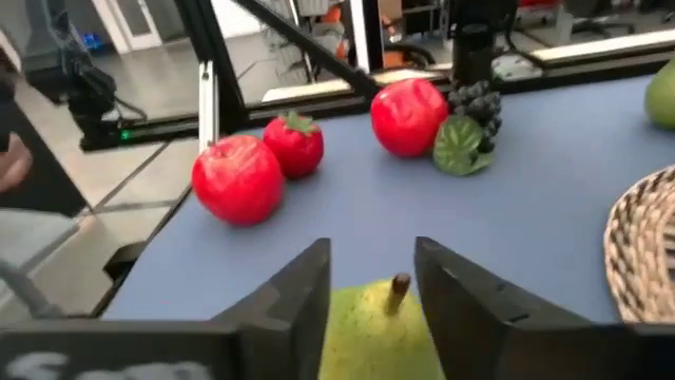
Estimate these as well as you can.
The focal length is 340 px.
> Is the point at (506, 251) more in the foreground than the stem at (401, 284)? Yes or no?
no
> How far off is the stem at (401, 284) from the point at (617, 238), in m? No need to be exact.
0.20
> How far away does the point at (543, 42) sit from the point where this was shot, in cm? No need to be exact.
299
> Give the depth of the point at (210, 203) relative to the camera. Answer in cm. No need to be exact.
29
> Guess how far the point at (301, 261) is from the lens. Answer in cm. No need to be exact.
9
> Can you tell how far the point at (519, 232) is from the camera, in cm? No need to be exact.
26
